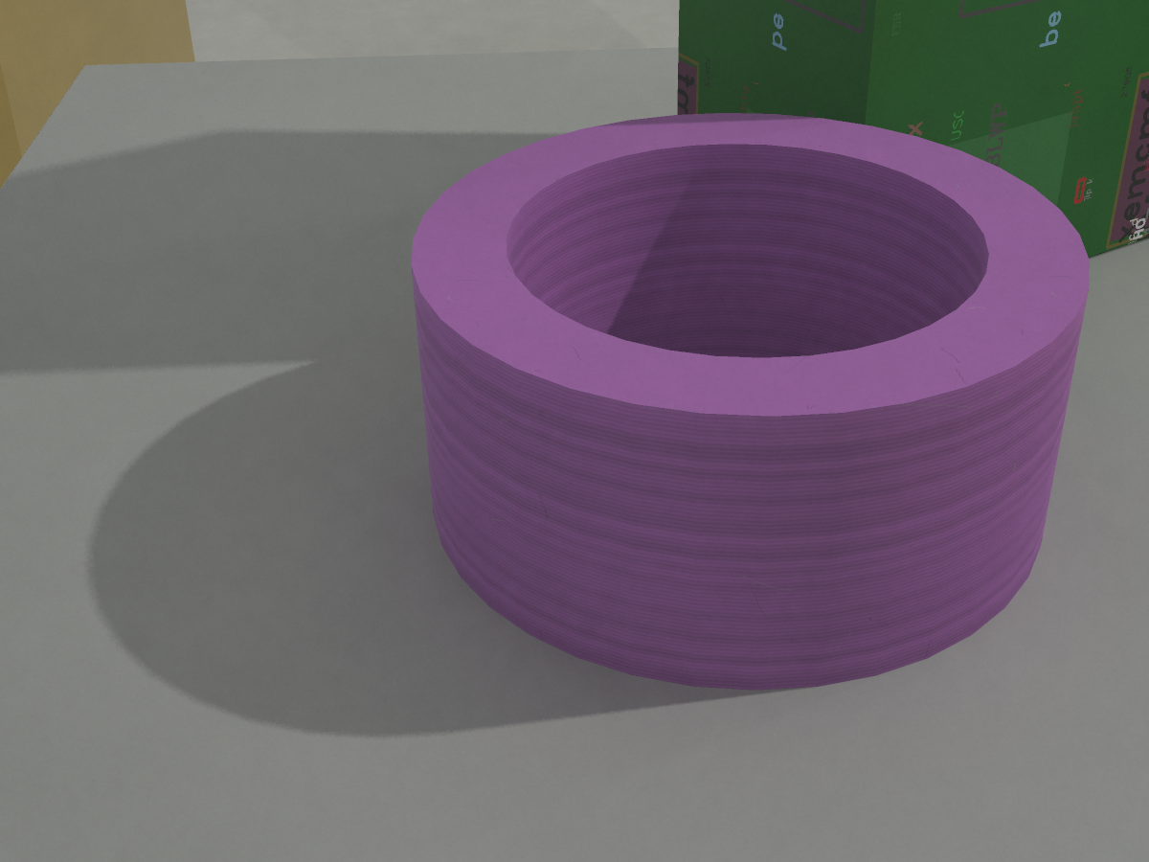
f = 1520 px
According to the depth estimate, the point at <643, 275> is twenty-nine centimetres from the camera.
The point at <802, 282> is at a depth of twenty-nine centimetres.
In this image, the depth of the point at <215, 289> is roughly thirty-three centimetres.
